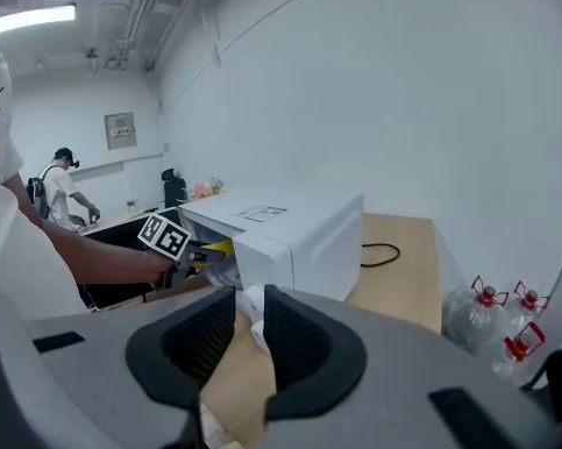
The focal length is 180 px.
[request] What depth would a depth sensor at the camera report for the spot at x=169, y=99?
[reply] 5.8 ft
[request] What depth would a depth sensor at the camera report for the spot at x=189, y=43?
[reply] 3.8 ft
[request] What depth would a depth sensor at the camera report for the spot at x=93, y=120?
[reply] 4.4 ft
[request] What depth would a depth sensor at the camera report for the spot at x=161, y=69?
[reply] 5.3 ft
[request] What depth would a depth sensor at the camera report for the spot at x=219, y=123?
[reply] 4.5 ft
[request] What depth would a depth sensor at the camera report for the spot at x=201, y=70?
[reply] 4.0 ft
